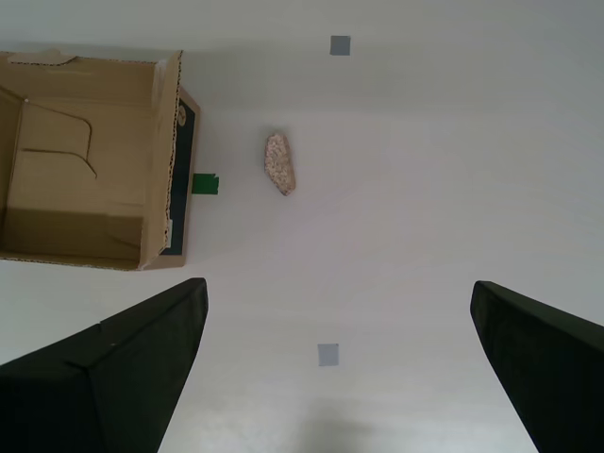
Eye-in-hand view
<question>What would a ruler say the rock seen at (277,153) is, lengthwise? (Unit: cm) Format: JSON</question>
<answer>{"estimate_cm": 6.8}</answer>
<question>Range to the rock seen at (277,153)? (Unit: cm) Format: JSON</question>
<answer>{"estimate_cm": 40.7}</answer>
